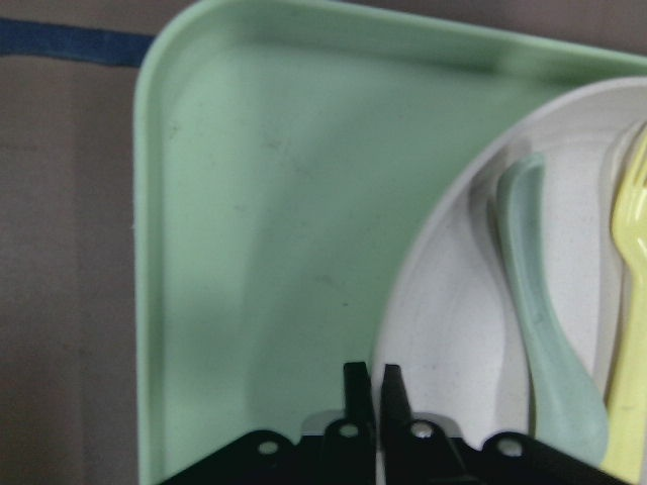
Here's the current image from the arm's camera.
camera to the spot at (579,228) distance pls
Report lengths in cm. The camera is 19.1 cm from the spot at (579,228).
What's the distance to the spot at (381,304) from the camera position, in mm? Maybe 190 mm.
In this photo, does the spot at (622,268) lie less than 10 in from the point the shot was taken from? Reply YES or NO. YES
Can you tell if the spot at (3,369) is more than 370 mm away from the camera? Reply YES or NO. NO
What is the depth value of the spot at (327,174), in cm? The depth is 17.4 cm.
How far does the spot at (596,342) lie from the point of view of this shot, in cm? I'd estimate 20.3 cm.
